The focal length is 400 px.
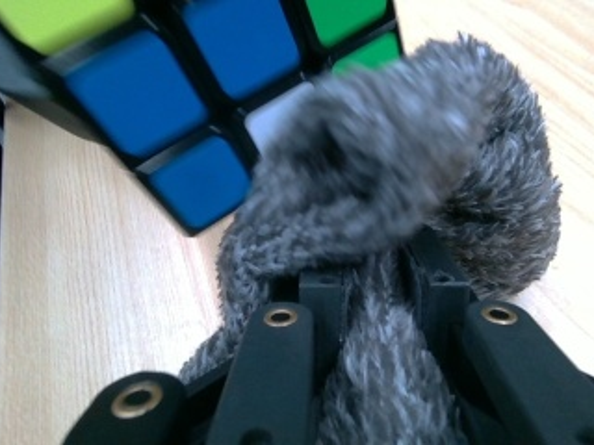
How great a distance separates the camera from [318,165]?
7.9cm

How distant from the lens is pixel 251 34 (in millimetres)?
97

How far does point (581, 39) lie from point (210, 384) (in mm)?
315

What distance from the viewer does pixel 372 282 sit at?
7.9 centimetres

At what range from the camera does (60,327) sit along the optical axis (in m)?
0.182

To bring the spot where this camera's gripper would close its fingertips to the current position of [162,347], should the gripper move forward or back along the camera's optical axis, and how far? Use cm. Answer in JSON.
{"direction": "forward", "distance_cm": 6.0}

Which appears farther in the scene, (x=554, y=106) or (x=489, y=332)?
(x=554, y=106)

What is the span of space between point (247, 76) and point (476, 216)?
0.215 feet

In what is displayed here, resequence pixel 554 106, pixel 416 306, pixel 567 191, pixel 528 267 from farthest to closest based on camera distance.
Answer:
pixel 554 106 → pixel 567 191 → pixel 528 267 → pixel 416 306

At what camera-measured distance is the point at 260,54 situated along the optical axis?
100mm

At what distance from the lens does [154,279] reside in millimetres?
190

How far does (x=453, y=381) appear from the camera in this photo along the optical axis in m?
0.068

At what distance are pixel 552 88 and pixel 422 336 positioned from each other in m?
0.231

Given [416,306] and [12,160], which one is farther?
[12,160]

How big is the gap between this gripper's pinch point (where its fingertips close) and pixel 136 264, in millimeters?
126

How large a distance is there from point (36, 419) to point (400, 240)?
0.527ft

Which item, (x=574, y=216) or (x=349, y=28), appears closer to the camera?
(x=349, y=28)

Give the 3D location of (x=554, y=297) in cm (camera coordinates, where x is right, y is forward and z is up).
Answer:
(10.9, 16.2, -3.2)

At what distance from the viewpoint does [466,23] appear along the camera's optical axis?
0.903 feet

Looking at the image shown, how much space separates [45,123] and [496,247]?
267mm

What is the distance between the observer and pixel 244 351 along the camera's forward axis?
0.200 ft

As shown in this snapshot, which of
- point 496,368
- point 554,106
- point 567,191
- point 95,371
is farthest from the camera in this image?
point 554,106

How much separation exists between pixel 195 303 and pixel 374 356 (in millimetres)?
126

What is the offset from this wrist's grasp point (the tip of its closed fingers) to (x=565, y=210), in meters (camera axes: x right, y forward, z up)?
(0.111, 0.073, 0.012)

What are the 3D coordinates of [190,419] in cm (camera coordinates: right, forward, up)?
(-1.6, 6.4, -3.0)

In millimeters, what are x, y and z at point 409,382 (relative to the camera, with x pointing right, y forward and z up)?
(19, 65, -26)

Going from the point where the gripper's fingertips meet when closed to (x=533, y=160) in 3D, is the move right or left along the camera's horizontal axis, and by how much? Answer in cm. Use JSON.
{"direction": "right", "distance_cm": 3.4}
